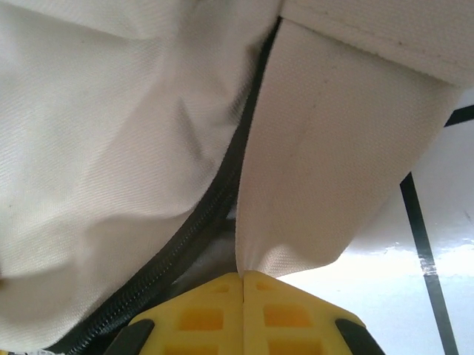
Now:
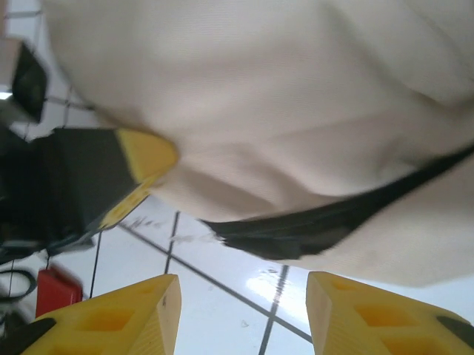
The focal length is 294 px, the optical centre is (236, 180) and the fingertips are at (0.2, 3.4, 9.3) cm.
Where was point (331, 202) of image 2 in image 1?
[185, 220]
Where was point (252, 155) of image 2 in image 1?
[71, 224]
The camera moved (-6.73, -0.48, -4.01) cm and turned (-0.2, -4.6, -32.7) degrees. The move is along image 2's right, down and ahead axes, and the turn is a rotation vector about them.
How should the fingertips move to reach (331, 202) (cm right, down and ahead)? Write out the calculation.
Match in image 1: (185, 220)
Lens distortion: small
Corrected for the turn = (185, 220) rotated by (0.2, 4.6, 32.7) degrees = (195, 192)
Shift in x = 195 - 331 = -136 px
Pixels from centre = 195 - 236 = -41 px
Depth = (focal length * move right - pixels from centre * move ahead) / shift = (294 * (-6.73) - (-41) * (-4.01)) / (-136) = (-1978.62 - 164.41) / (-136) = -2143.03 / (-136) = 15.8 cm
Right of the camera = (x - centre x) * depth / focal length = (331 - 236) * 15.8 / 294 = 5.1 cm
Down from the camera = (y - centre y) * depth / focal length = (202 - 180) * 15.8 / 294 = 1.2 cm
Offset = (right, down, depth) - fingertips = (5.1, 1.2, 15.8) - (0.2, 3.4, 9.3) = (4.9, -2.2, 6.5) cm
Between the fingers? no
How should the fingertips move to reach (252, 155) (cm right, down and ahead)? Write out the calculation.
Match in image 1: (71, 224)
Lens distortion: small
Corrected for the turn = (71, 224) rotated by (0.2, 4.6, 32.7) degrees = (102, 135)
Shift in x = 102 - 252 = -150 px
Pixels from centre = 102 - 236 = -134 px
Depth = (focal length * move right - pixels from centre * move ahead) / shift = (294 * (-6.73) - (-134) * (-4.01)) / (-150) = (-1978.62 - 537.34) / (-150) = -2515.96 / (-150) = 16.8 cm
Right of the camera = (x - centre x) * depth / focal length = (252 - 236) * 16.8 / 294 = 0.9 cm
Down from the camera = (y - centre y) * depth / focal length = (155 - 180) * 16.8 / 294 = -1.4 cm
Offset = (right, down, depth) - fingertips = (0.9, -1.4, 16.8) - (0.2, 3.4, 9.3) = (0.7, -4.8, 7.5) cm
Between the fingers? no
